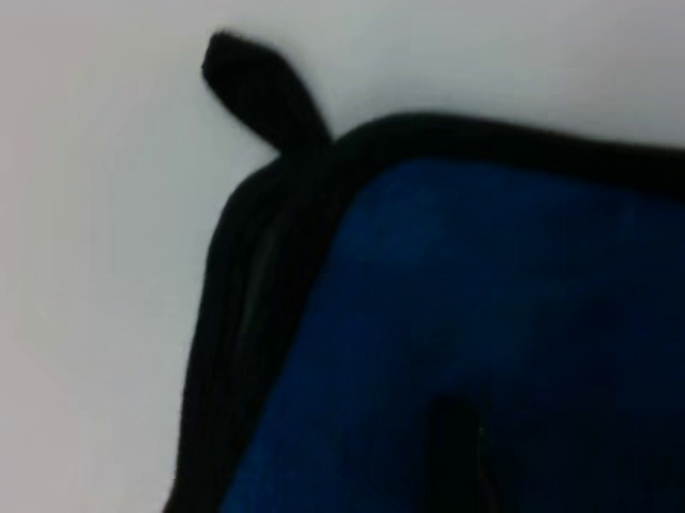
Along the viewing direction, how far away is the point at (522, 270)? About 12.8 centimetres from the camera.
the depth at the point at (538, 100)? 13.4 centimetres.
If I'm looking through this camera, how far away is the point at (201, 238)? 13.3 centimetres.
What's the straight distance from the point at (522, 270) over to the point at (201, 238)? It's about 6.4 centimetres.
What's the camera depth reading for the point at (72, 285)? 13.3 centimetres or so.
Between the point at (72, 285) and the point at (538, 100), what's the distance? It comes to 10.2 centimetres.
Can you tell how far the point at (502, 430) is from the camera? 12.5 centimetres, roughly.
